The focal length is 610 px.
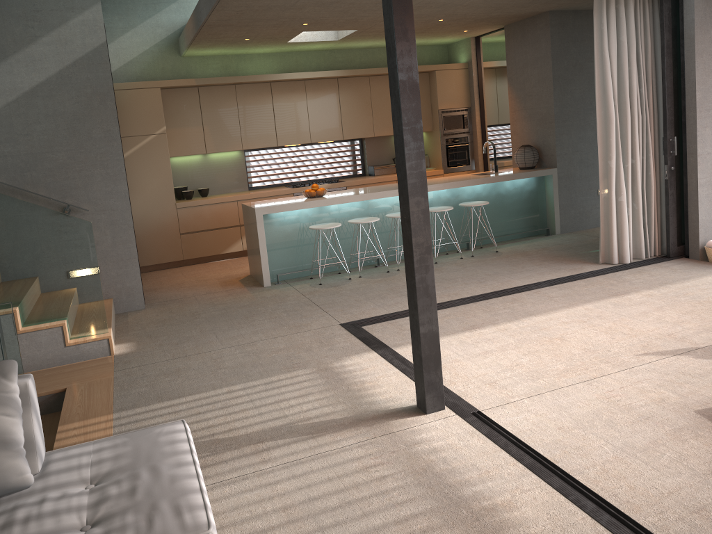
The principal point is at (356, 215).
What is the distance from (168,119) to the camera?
8.57 metres

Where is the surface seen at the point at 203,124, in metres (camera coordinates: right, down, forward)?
(-2.17, -1.30, 8.74)

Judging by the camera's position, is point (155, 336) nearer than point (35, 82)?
Yes

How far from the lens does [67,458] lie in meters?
2.58

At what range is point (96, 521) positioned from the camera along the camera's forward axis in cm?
213

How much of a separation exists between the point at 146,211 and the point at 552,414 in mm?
6432

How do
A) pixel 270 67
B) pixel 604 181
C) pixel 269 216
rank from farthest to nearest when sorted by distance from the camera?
pixel 270 67 → pixel 269 216 → pixel 604 181

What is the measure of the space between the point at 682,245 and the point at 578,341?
2865 mm

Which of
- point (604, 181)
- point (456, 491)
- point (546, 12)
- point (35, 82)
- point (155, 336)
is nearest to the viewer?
point (456, 491)

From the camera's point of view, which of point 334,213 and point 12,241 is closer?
point 12,241

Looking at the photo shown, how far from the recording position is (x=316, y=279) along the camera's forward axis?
23.3ft

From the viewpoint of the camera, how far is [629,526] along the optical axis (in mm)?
2422

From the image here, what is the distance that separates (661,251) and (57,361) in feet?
19.8

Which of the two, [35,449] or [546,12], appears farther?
[546,12]

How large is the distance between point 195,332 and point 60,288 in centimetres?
118

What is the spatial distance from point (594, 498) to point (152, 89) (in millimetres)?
7365

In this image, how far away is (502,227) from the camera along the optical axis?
822 cm

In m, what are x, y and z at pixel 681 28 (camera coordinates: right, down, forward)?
(3.29, -1.89, 6.21)

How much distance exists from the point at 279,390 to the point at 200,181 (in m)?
5.70

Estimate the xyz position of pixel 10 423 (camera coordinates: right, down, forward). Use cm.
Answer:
(-133, 80, 236)

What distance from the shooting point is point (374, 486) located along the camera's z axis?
9.35 ft

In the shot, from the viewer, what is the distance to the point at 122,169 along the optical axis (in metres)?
6.30

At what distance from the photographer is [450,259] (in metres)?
7.44
